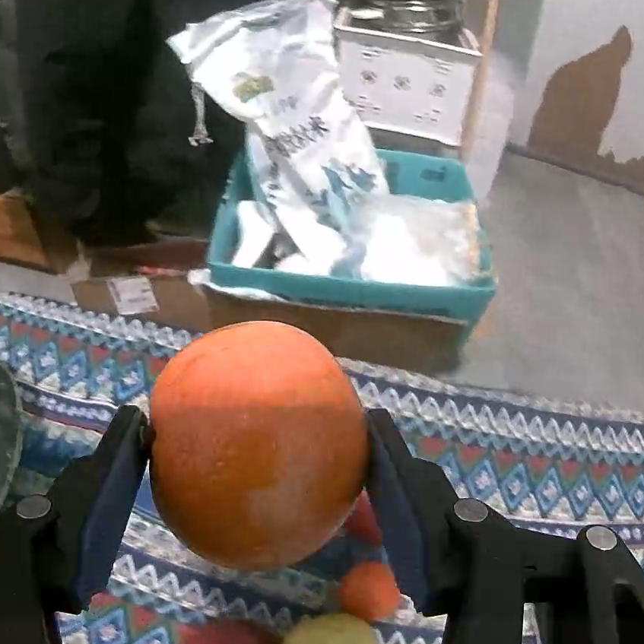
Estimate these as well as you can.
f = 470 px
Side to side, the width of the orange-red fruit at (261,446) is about 4.8 centimeters.
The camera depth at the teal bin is 68.0 centimeters.
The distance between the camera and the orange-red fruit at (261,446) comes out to 9.1 centimeters.
